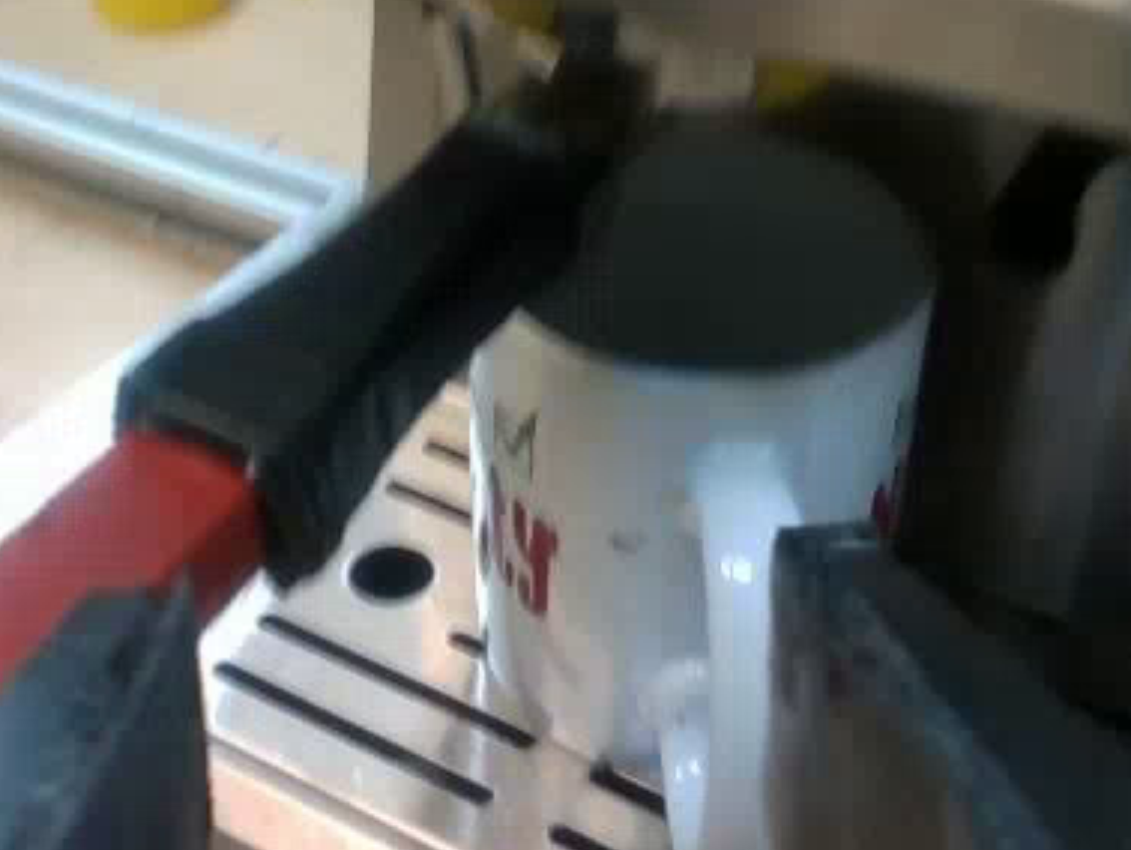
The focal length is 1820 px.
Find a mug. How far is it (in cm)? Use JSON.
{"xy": [704, 393], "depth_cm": 28.9}
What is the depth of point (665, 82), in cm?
27.0
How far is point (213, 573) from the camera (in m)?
0.20
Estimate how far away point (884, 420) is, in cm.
30.5
